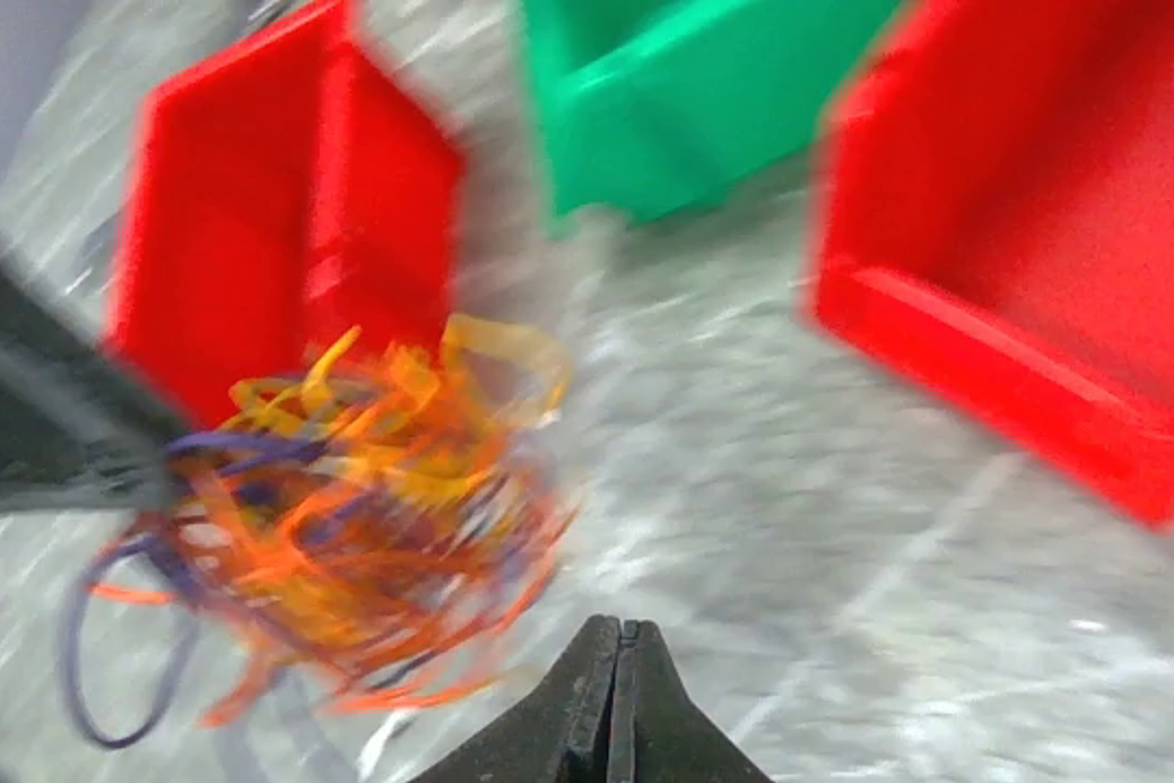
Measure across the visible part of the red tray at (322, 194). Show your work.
Physical size ≈ 15.4 cm
Opposite edges: (112, 311), (447, 136)
Apparent size = √((447 − 112)² + (311 − 136)²) = 378 px
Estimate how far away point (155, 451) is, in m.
0.170
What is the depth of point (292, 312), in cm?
44.5
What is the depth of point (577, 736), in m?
0.094
